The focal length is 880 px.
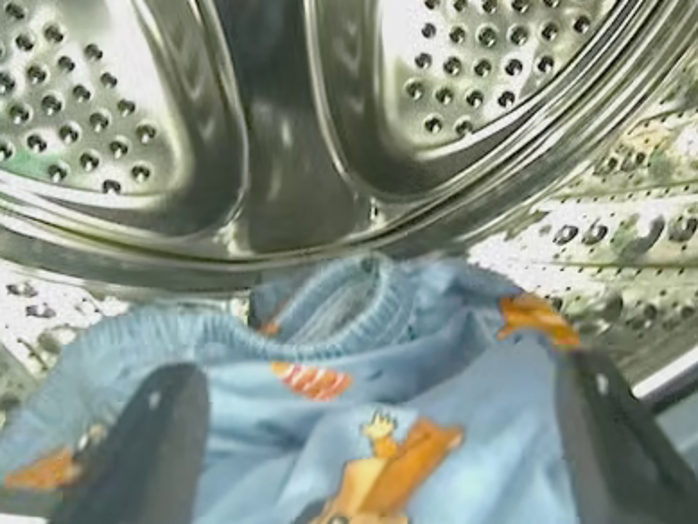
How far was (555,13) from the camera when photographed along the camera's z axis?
0.440m

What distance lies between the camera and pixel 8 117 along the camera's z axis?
1.477 feet

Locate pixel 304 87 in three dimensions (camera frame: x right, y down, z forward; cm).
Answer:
(-2.3, -8.9, 44.9)

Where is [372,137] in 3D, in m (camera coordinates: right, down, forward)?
(0.012, -0.065, 0.465)

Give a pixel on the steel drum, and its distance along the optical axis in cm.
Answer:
(13, 11), 42.9 cm

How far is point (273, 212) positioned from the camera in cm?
48.4

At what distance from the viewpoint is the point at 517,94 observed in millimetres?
460

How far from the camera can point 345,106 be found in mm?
455

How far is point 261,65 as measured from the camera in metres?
0.444

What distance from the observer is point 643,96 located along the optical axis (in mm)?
431

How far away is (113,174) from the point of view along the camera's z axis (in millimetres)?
470
